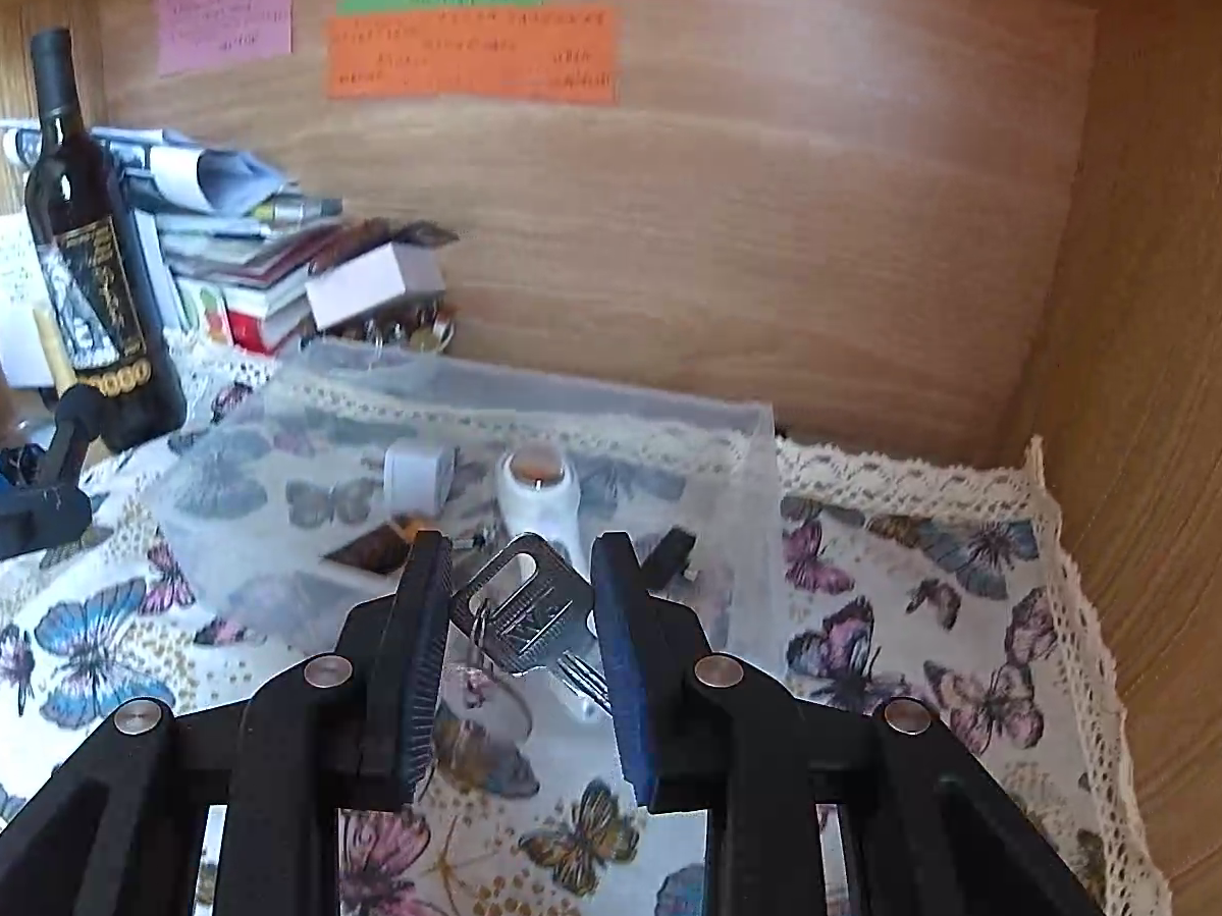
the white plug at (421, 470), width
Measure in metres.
0.036 metres.
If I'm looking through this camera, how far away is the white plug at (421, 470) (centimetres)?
32.1 centimetres.
